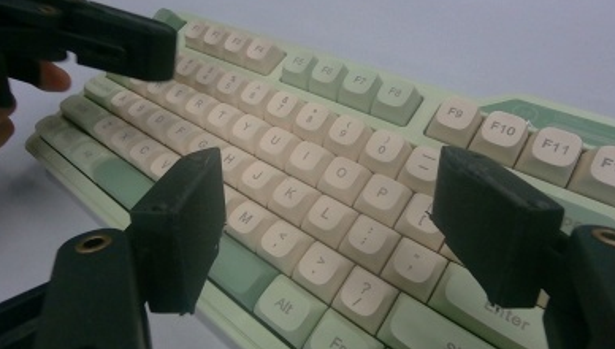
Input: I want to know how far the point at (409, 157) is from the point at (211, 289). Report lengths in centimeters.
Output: 9.3
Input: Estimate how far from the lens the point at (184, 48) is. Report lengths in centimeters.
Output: 22.3
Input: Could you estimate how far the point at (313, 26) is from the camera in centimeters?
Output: 25.7
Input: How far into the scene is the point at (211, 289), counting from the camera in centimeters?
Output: 13.3
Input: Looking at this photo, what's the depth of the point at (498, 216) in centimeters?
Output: 7.1
